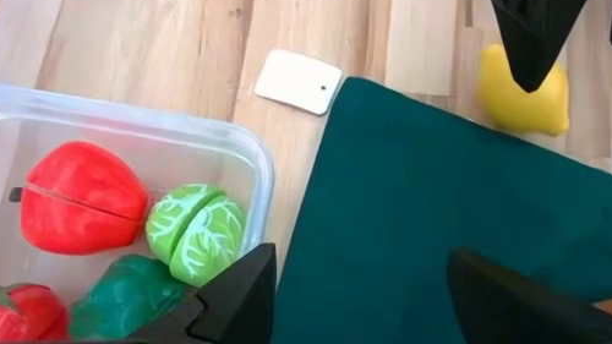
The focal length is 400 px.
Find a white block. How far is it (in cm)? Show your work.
Location: (298, 81)
Edge pixels: (260, 69), (336, 93)
Span in pixels = sqrt((336 - 260)^2 + (93 - 69)^2) = 80 px
Real span ≈ 5.3 cm
Distance = focal length * real span / span in pixels = 400 * 5.3 / 80 = 26.5 cm
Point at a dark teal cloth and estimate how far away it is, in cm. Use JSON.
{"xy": [459, 228], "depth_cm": 22.6}
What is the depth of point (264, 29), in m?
0.269
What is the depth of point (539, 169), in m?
0.231
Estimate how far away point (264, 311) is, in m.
0.088
